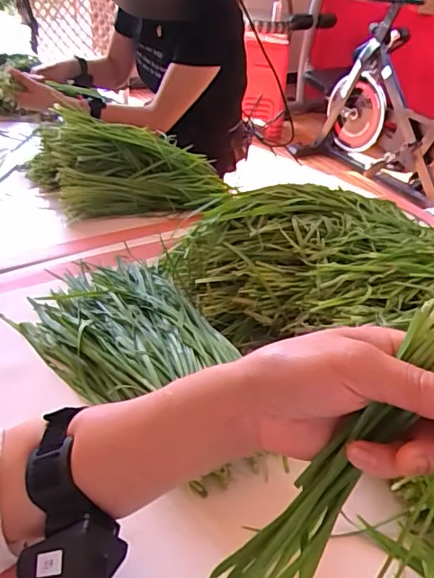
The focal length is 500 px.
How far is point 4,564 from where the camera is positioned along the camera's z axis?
35.0 centimetres

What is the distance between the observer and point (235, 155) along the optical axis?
1306 mm

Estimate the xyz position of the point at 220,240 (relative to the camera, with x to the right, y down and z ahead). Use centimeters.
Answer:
(0.4, -5.5, 55.8)

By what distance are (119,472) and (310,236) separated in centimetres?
36.3

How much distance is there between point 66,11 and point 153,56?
127.3 centimetres

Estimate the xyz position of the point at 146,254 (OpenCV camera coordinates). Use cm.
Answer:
(-9.7, -4.7, 67.9)

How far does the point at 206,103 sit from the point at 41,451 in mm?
1048

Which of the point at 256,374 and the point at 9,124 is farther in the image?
the point at 9,124

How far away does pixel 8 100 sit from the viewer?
3.419ft

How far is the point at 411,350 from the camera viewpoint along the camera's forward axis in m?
0.246

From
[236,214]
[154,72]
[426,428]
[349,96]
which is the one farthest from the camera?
[349,96]

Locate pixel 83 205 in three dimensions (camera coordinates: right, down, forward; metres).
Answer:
(-0.199, -0.123, 0.739)

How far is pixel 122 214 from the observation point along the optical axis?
76.5 centimetres

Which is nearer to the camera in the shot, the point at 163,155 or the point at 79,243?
the point at 79,243

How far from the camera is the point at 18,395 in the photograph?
487 mm

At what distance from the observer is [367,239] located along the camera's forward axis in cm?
57.5

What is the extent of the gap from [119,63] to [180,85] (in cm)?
31.0

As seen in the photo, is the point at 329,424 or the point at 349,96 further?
the point at 349,96

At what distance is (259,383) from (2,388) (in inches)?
13.49

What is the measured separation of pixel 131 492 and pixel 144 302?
26.8 cm

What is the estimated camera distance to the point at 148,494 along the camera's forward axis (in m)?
0.309

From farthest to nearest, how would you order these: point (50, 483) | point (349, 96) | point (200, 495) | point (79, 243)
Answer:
point (349, 96) → point (79, 243) → point (200, 495) → point (50, 483)

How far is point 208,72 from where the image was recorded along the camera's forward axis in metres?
1.012
